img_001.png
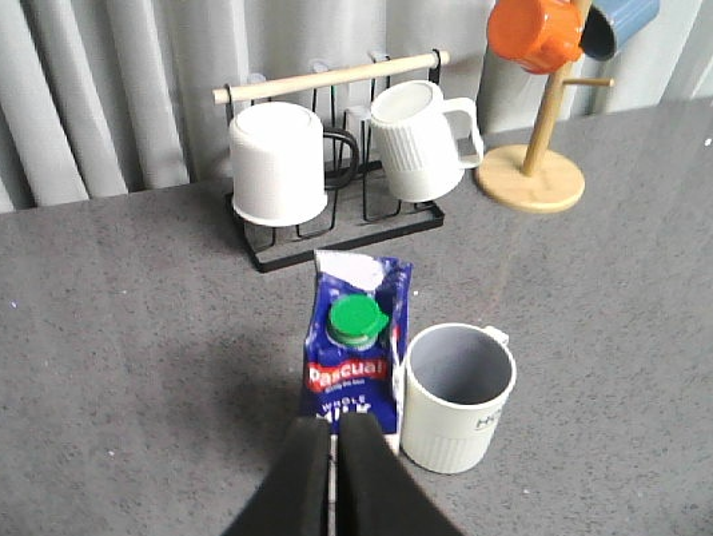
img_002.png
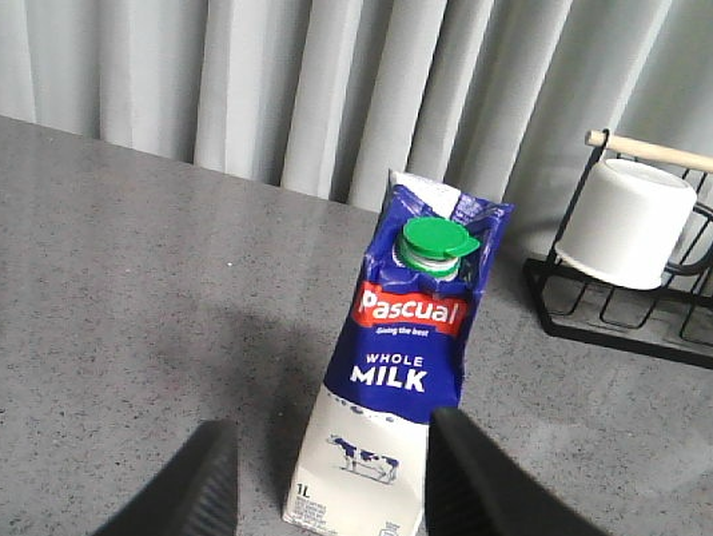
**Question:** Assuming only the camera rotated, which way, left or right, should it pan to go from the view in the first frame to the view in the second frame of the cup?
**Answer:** left

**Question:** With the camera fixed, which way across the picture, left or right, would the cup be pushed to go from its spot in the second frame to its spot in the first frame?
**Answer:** left

